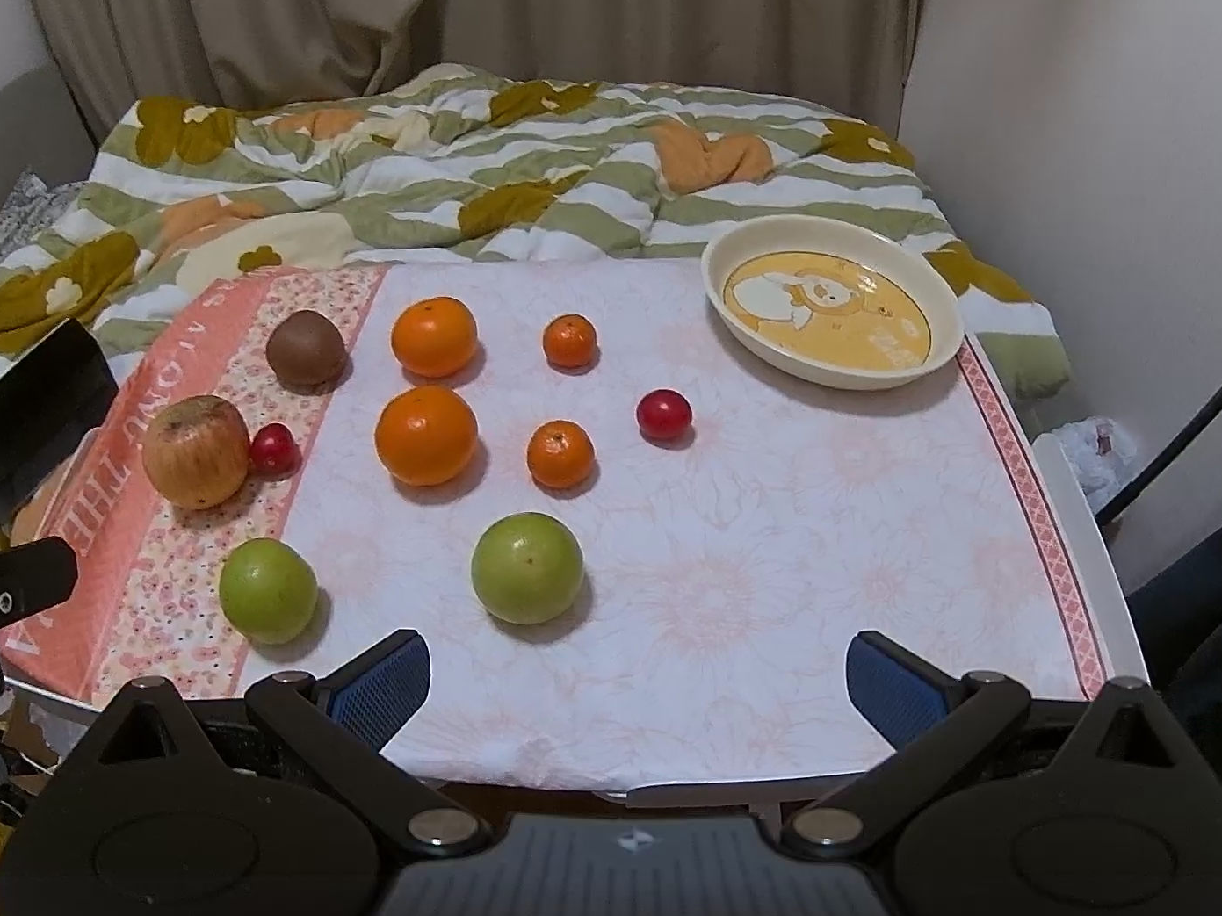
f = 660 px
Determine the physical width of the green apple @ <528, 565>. 52 millimeters
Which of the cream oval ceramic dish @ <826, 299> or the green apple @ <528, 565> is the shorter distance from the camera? The green apple
